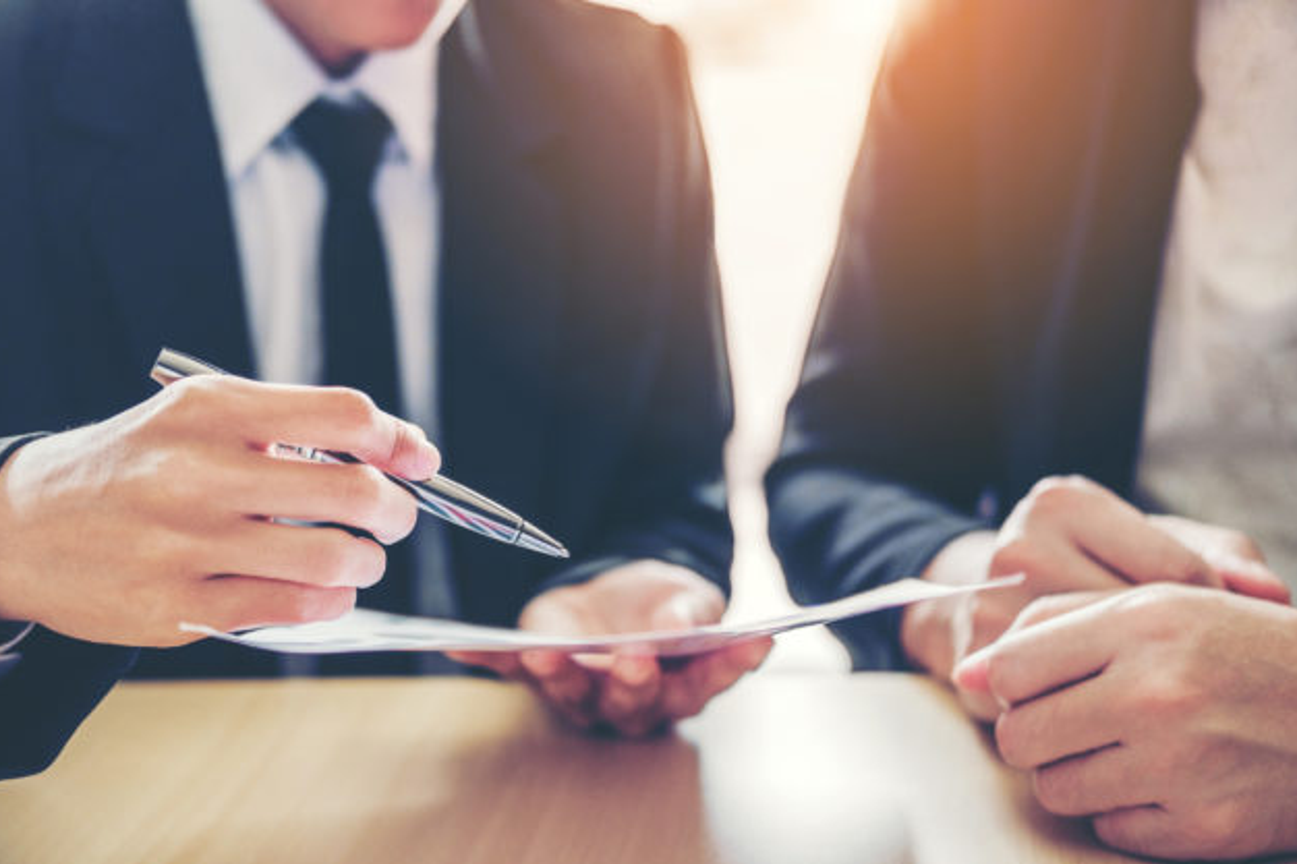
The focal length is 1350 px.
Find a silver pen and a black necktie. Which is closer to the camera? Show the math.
Silver pen: at (423, 490), depth ≈ 41.1 cm
Black necktie: at (355, 278), depth ≈ 63.1 cm
Comparison: 41.1 < 63.1
Closer: silver pen
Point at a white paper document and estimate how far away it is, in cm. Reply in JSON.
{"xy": [510, 639], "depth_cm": 39.8}
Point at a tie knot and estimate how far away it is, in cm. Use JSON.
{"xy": [342, 139], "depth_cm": 64.5}
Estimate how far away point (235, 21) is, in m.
0.64
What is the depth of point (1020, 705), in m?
0.43
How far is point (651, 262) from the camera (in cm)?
73.0
